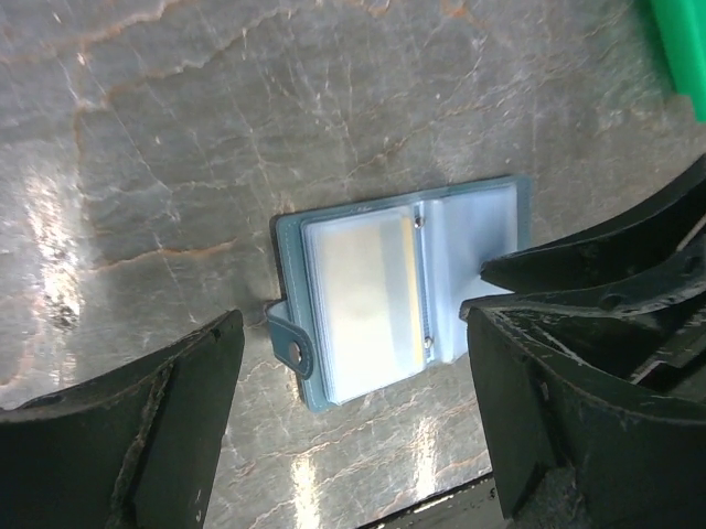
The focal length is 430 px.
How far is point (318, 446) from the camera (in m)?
0.239
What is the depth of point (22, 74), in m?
0.153
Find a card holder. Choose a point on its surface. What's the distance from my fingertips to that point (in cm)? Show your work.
Where the fingertips would meet: at (353, 323), depth ~ 14.9 cm
Card holder: at (378, 272), depth ~ 22.4 cm
Forward = object depth - fingertip depth = 22.4 - 14.9 = 7.5 cm
Right of the fingertips ~ 1.2 cm
Down from the fingertips ~ -1.6 cm
Distance = sqrt(forward**2 + right**2 + down**2) = sqrt(7.5**2 + 1.2**2 + (-1.6)**2) = 7.8 cm
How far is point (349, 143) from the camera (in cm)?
21.4
